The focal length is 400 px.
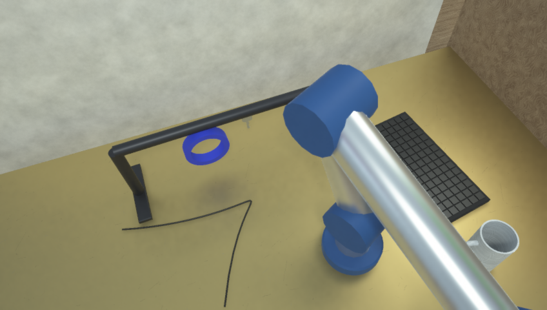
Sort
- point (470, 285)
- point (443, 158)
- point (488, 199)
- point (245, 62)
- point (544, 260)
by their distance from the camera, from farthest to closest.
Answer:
point (245, 62) → point (443, 158) → point (488, 199) → point (544, 260) → point (470, 285)

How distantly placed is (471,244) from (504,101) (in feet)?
1.674

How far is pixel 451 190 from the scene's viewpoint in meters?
0.900

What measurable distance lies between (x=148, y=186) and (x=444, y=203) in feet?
2.251

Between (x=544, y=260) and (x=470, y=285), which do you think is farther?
(x=544, y=260)

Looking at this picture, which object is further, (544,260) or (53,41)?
(53,41)

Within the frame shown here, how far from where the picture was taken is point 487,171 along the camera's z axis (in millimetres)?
946

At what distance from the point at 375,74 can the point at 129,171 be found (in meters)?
0.725

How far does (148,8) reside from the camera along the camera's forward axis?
90.5cm

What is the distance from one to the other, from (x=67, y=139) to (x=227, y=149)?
0.531 meters

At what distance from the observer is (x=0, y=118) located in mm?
997

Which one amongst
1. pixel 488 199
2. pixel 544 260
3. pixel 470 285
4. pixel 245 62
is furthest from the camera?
pixel 245 62

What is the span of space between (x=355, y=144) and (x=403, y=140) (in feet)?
1.636

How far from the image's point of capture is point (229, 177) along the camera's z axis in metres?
0.962

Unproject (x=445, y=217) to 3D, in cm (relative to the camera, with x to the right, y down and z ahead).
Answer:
(22.3, 8.1, 51.4)

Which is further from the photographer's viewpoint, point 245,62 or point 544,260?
point 245,62

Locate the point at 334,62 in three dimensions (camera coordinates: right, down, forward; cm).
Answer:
(19.3, -29.1, 125.3)

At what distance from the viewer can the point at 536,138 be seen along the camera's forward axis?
3.267 feet

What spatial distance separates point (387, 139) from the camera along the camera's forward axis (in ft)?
3.250

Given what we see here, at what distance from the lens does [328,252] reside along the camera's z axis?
0.808m

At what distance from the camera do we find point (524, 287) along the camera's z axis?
789mm

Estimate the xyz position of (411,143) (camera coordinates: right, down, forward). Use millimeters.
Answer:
(341, -30, 981)

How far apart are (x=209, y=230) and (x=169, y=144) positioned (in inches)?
10.78
